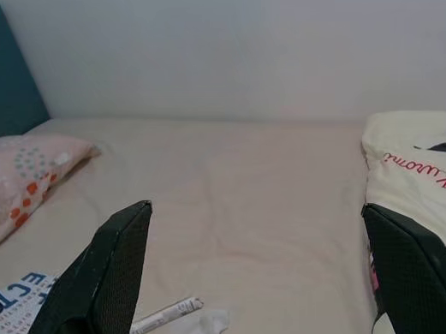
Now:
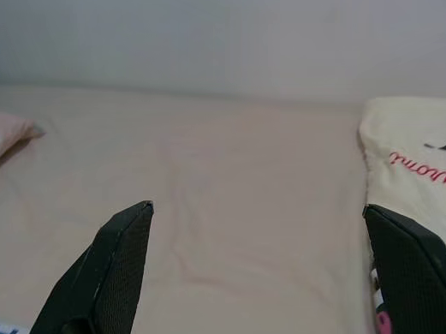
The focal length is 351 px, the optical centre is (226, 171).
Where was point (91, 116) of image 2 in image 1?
[138, 138]
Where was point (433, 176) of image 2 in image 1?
[419, 169]
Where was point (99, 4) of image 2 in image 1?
[145, 49]
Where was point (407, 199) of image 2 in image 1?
[396, 186]
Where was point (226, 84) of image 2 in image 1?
[249, 108]
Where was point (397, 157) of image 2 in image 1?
[390, 156]
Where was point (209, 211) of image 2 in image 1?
[238, 205]
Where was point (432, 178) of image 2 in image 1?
[418, 171]
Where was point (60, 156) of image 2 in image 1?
[116, 169]
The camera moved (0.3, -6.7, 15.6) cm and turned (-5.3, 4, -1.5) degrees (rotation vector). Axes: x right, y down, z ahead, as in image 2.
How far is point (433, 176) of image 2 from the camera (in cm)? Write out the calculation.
In image 1: (419, 169)
Lens distortion: small
With the camera's turn undone = (419, 169) rotated by (5.3, -4, 1.5) degrees = (389, 142)
Parallax in x = 389 - 433 = -44 px
Pixels from centre = 389 - 226 = 163 px
Depth = (focal length × move right - pixels from centre × move ahead) / parallax = (351 × 0.3 - 163 × 15.6) / (-44) = (105.3 - 2542.8) / (-44) = -2437.5 / (-44) = 55.4 cm
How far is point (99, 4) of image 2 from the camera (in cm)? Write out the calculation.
In image 1: (145, 49)
Lens distortion: small
With the camera's turn undone = (145, 49) rotated by (5.3, -4, 1.5) degrees = (119, 6)
Parallax in x = 119 - 99 = 20 px
Pixels from centre = 119 - 226 = -107 px
Depth = (focal length × move right - pixels from centre × move ahead) / parallax = (351 × 0.3 - (-107) × 15.6) / 20 = (105.3 - (-1669.2)) / 20 = 1774.5 / 20 = 88.7 cm
